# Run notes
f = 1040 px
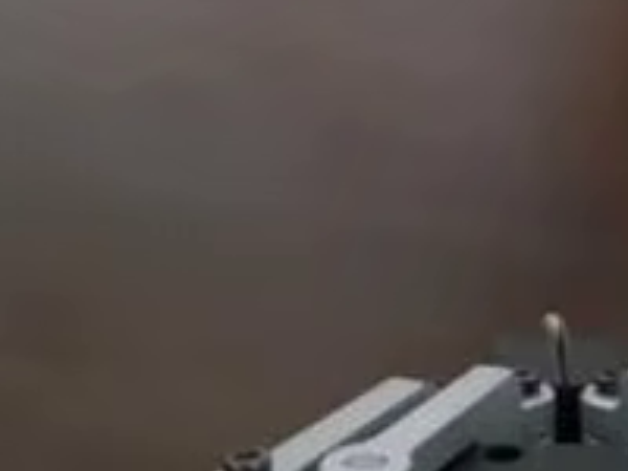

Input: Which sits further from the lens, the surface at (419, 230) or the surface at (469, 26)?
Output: The surface at (469, 26), by depth.
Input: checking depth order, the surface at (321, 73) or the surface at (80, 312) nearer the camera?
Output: The surface at (80, 312) is the nearer one.
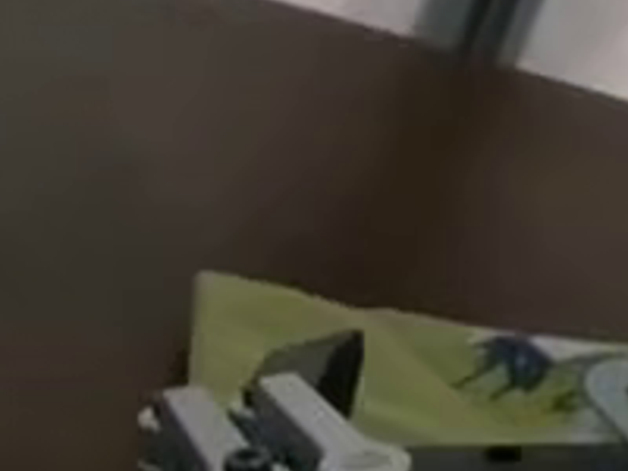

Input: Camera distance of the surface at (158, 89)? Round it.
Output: Roughly 54 centimetres.
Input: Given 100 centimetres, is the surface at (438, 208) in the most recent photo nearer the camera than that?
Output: yes
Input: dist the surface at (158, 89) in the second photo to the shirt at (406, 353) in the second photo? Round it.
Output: It's about 20 centimetres.
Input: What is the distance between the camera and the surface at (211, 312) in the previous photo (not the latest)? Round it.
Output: Close to 28 centimetres.
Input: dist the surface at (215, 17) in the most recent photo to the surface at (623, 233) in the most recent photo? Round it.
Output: approx 26 centimetres
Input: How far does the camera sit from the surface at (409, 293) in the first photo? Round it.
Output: Maybe 29 centimetres.
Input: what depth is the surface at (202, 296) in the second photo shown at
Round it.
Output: 44 centimetres, roughly.
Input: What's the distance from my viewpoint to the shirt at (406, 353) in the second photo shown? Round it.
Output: The shirt at (406, 353) in the second photo shown sits about 43 centimetres away.
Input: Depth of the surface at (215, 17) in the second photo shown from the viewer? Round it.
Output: The camera is 60 centimetres from the surface at (215, 17) in the second photo shown.
